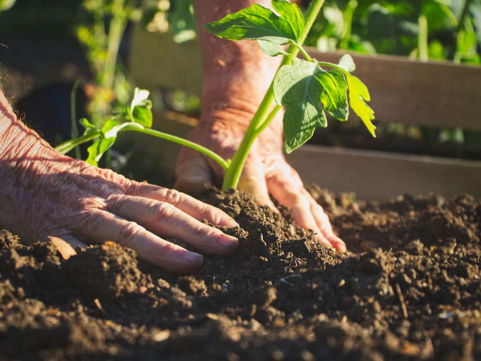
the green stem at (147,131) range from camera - 64 centimetres
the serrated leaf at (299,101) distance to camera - 58 centimetres
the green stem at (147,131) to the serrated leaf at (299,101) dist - 14 centimetres
